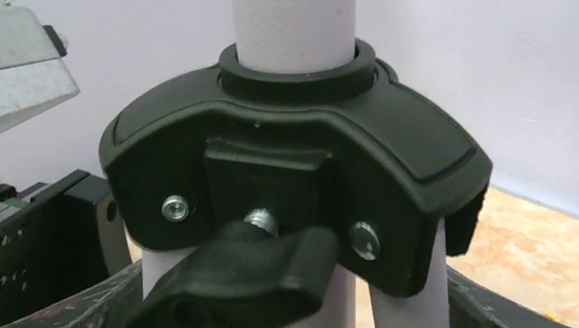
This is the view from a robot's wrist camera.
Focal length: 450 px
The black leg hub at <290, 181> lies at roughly 0.073 m from the camera.
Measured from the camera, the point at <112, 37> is 0.615 m away.
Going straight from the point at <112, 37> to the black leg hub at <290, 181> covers 0.614 m.
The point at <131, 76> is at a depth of 0.653 m.
